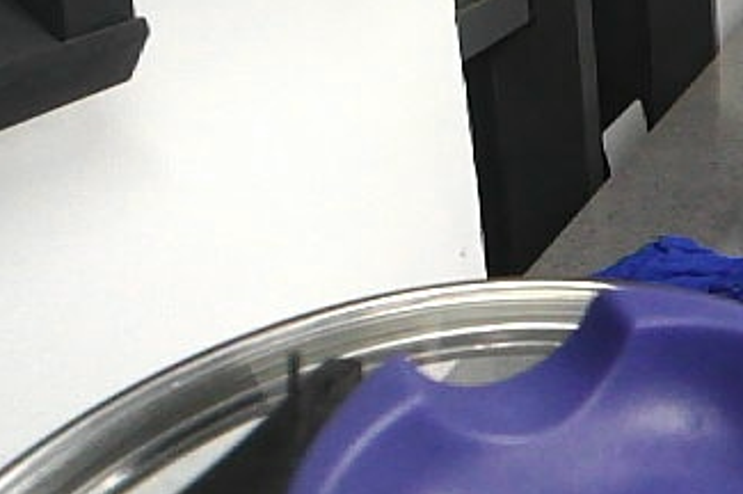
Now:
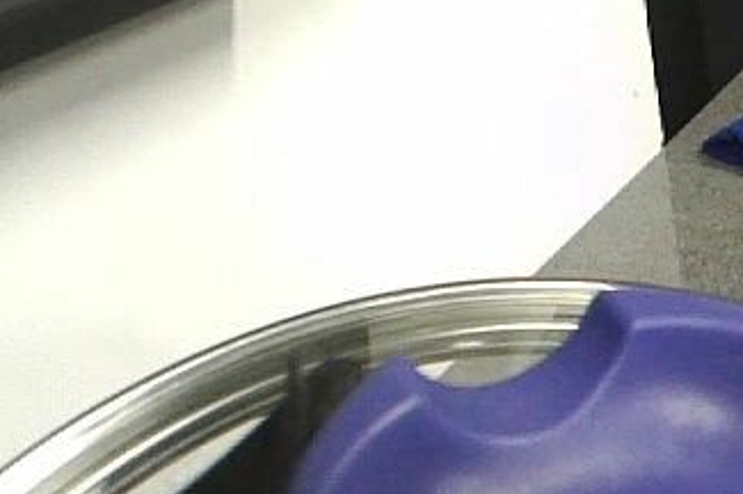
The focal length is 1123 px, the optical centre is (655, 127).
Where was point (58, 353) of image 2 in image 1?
out of view
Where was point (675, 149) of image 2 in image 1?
hidden
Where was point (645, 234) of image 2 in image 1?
hidden
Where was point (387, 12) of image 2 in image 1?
[188, 168]
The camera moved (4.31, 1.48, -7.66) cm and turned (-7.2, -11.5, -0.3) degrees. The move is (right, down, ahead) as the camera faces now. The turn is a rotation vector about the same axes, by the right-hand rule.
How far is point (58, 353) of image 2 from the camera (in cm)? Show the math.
Same point in image 1: out of view, so can't triangulate
Depth by eye ≈ 47.6 cm
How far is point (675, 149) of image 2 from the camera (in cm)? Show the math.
Same point in image 1: hidden, so can't triangulate
Depth by eye ≈ 97.0 cm
